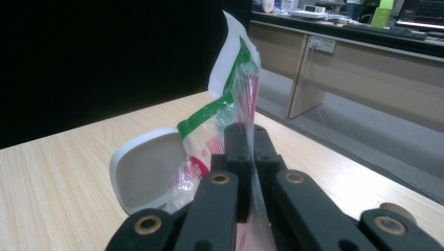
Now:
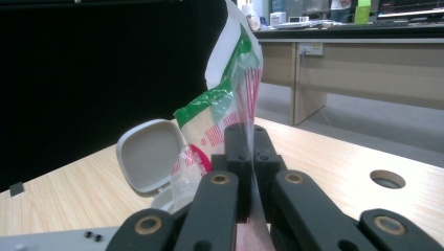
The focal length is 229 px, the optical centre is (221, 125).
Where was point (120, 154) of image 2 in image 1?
[115, 170]
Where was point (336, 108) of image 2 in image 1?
[332, 108]
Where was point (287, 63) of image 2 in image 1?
[294, 54]
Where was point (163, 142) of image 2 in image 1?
[168, 156]
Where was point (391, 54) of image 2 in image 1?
[402, 66]
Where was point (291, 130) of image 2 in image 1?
[298, 137]
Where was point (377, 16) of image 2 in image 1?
[396, 22]
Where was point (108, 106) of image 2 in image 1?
[100, 71]
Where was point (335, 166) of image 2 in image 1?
[343, 190]
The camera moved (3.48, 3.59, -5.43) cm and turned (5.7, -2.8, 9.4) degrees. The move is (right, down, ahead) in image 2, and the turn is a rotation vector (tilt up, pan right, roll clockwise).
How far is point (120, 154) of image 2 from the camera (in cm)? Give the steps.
In image 1: (115, 170)
Lens distortion: small
With the camera's turn undone = (115, 170) rotated by (-5.7, 2.8, -9.4) degrees = (136, 209)
Shift in y = 209 - 154 = 55 px
Pixels from centre = 209 - 125 = 84 px
Depth = (focal length * move down - pixels from centre * move ahead) / shift = (229 * 3.59 - 84 * (-5.43)) / 55 = (822.11 - (-456.12)) / 55 = 1278.23 / 55 = 23.2 cm
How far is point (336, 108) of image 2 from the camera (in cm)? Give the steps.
In image 1: (332, 108)
Lens distortion: small
With the camera's turn undone = (332, 108) rotated by (-5.7, 2.8, -9.4) degrees = (343, 111)
Shift in x = 343 - 336 = 7 px, too small to triangulate
Estimated depth ≈ 216.2 cm
